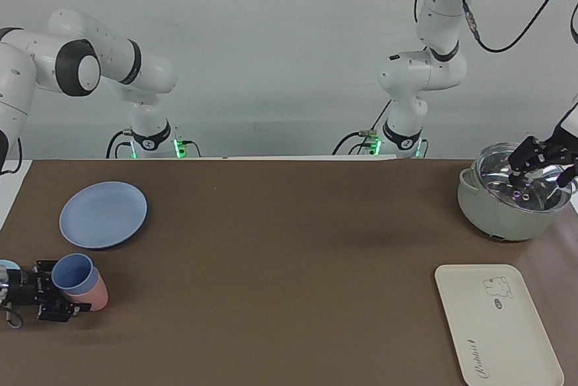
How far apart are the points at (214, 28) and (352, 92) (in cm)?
63.7
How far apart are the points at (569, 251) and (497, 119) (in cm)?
109.6
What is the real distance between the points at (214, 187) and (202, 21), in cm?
73.9
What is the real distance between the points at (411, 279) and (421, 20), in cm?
65.6
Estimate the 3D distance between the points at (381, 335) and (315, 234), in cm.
31.3
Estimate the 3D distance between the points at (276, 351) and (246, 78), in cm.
122.8
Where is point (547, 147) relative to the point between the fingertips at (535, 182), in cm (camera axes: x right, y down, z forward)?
-3.6, -4.6, -8.7
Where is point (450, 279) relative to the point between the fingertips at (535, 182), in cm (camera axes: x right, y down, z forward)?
-4.8, 20.4, 25.8
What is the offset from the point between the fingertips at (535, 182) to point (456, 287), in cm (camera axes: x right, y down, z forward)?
-3.9, 22.2, 24.6
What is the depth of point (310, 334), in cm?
92.3
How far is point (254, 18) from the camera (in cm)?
150.8
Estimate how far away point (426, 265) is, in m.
1.03
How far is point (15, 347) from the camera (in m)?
0.89
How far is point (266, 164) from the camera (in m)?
1.24
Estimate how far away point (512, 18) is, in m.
1.56
